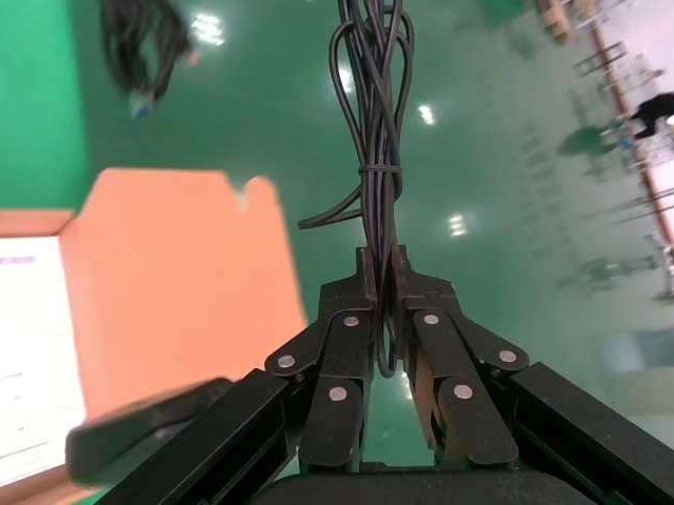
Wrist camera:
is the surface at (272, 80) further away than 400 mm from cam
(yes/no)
yes
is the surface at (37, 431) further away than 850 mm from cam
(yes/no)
no
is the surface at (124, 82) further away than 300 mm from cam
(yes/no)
yes
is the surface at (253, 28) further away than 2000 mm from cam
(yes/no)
no
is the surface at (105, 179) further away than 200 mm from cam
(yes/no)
yes
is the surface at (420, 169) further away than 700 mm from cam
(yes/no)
yes
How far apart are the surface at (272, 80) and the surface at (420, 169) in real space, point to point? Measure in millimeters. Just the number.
363
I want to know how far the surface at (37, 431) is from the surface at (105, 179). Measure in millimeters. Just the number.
232
